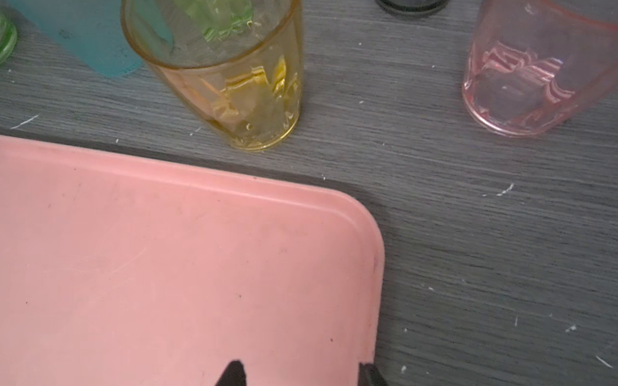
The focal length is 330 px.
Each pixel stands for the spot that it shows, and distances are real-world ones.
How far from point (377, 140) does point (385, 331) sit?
0.107 metres

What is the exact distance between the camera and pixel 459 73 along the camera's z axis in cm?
22.2

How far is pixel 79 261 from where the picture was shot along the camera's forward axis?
0.205 metres

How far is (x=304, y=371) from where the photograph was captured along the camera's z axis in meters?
0.172

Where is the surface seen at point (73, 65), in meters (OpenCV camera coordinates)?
(-0.191, -0.097, 0.264)

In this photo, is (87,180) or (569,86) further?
(87,180)

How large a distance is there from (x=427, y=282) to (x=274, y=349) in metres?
0.089

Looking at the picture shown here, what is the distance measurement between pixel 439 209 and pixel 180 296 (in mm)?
158

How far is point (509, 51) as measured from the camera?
0.151m

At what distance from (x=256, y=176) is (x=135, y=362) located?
0.393 ft

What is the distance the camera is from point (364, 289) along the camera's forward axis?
0.181 metres

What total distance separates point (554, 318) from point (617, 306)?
3.2 centimetres

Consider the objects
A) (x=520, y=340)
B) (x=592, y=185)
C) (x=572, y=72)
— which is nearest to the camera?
(x=572, y=72)

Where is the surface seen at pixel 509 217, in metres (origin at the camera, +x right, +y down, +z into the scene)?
(0.113, 0.013, 0.187)

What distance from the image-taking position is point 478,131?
0.206 metres

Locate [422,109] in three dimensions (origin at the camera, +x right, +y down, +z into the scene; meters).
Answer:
(0.074, -0.051, 0.215)

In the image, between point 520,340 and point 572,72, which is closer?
point 572,72

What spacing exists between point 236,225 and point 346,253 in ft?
0.225

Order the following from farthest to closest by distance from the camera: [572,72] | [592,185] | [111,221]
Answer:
[111,221] > [592,185] > [572,72]

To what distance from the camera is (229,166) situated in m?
0.218

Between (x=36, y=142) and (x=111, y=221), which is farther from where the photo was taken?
(x=36, y=142)

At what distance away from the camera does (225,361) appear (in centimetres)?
17.7

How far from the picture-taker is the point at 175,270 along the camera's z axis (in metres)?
0.197
